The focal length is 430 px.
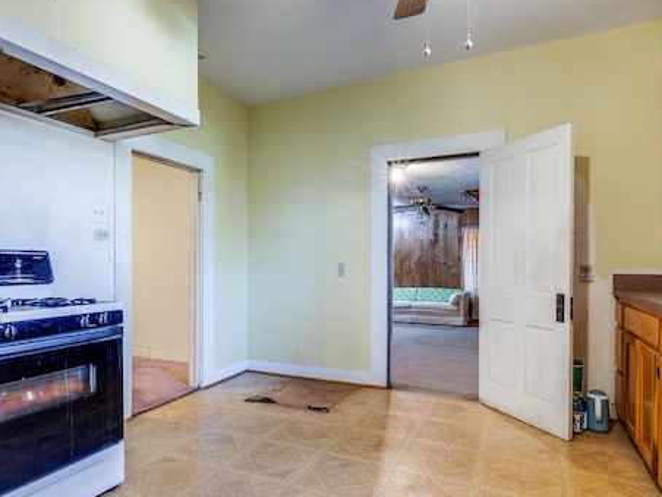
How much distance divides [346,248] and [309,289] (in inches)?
21.9

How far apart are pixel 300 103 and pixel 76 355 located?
3.21 m

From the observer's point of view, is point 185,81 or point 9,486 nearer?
point 9,486

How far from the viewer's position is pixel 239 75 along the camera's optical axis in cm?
381

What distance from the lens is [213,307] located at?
3.99 meters

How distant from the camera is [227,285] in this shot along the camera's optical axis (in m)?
4.22

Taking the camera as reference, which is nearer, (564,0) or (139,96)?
(139,96)

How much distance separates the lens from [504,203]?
3.36 meters

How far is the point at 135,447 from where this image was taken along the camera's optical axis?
8.48 feet

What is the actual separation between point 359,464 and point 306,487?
1.29ft

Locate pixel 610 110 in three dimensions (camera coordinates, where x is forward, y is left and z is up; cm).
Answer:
(326, -197, 98)

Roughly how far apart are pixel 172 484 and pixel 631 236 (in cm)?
334

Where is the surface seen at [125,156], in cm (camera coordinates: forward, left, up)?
(304, 148, 66)

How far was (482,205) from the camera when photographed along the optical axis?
356cm

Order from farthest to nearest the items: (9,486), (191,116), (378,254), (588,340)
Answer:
1. (378,254)
2. (588,340)
3. (191,116)
4. (9,486)

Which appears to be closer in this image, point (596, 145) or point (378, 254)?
point (596, 145)

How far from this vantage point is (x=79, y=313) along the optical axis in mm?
1950

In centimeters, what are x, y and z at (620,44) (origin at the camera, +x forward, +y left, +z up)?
(324, -202, 143)

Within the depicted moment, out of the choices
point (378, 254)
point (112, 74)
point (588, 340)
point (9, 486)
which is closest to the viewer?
point (9, 486)

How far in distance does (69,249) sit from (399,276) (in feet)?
26.6

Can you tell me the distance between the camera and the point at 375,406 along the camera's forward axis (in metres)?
3.43

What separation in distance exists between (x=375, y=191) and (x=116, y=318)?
99.6 inches

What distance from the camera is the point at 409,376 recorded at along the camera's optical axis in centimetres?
445
